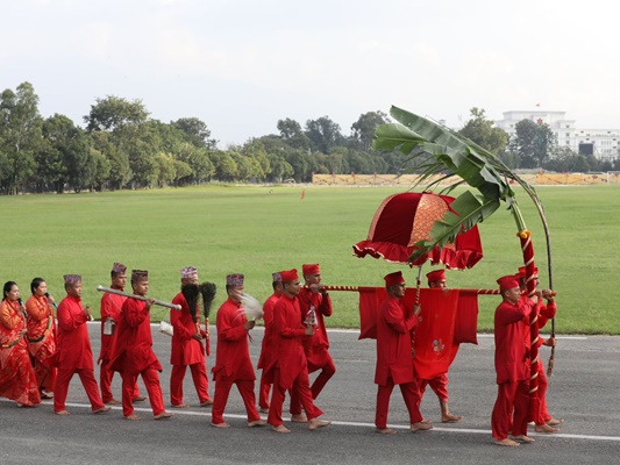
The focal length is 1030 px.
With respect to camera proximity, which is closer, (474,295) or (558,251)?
(474,295)

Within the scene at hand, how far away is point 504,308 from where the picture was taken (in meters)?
11.0

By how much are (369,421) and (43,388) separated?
472 cm

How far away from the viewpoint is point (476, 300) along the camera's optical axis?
39.6ft

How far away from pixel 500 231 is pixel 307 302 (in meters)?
36.2

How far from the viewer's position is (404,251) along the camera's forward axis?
11.8 m

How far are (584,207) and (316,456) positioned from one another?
5707cm

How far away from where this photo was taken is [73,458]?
10739mm

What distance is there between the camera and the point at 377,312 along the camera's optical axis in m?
12.2

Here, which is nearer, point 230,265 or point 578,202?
point 230,265

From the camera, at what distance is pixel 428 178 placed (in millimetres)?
11529

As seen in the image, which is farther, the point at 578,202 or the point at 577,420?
the point at 578,202

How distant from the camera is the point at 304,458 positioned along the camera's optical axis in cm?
1063

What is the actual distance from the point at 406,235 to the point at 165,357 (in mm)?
6463

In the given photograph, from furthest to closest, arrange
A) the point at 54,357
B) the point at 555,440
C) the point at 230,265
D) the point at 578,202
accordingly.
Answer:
1. the point at 578,202
2. the point at 230,265
3. the point at 54,357
4. the point at 555,440

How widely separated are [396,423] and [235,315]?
2.27m

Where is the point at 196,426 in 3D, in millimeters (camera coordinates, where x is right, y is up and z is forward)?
(-1341, -2279, 12159)

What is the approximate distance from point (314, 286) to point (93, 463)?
3.27m

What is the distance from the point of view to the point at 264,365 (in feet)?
40.6

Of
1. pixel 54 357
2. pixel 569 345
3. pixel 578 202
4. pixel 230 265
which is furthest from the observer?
pixel 578 202

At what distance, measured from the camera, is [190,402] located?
13.6m

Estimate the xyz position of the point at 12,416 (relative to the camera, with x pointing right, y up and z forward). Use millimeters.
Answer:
(-3697, -2289, 12834)

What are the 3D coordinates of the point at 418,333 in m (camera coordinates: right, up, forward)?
(1.25, -1.16, 11.93)
